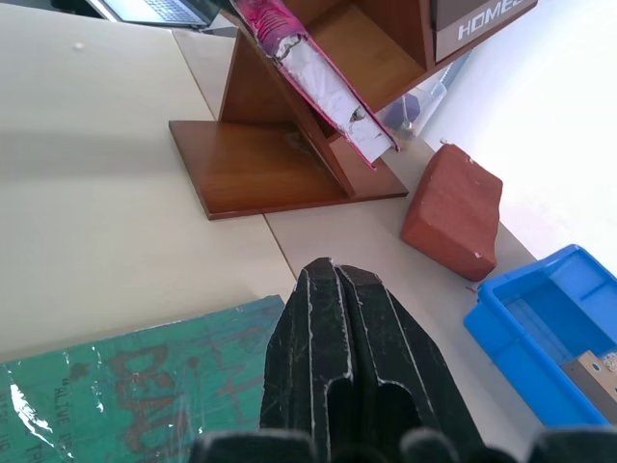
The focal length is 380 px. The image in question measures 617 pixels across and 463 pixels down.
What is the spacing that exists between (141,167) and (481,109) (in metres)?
0.750

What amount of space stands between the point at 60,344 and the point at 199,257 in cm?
12.8

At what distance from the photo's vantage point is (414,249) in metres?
0.469

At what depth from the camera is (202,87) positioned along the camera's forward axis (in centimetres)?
53.8

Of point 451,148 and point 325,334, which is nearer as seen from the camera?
point 325,334

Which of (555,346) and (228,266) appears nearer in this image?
(228,266)

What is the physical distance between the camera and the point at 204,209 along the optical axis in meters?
0.389

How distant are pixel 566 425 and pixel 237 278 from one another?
1.049ft

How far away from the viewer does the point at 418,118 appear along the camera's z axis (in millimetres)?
641

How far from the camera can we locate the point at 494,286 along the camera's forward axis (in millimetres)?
380

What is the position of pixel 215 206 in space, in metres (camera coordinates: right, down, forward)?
(-0.090, -0.023, 0.389)

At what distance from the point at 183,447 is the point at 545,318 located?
0.441m

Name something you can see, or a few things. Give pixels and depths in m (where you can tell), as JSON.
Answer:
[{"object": "teal-green book", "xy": [126, 387], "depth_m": 0.239}, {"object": "shelf", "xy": [281, 159]}]

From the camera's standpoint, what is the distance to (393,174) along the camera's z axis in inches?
22.36

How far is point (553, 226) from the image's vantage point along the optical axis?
75.9 cm

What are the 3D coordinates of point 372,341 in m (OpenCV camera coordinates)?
(0.012, 0.019, 0.064)

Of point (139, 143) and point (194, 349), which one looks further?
point (139, 143)

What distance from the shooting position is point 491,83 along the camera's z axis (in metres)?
0.829
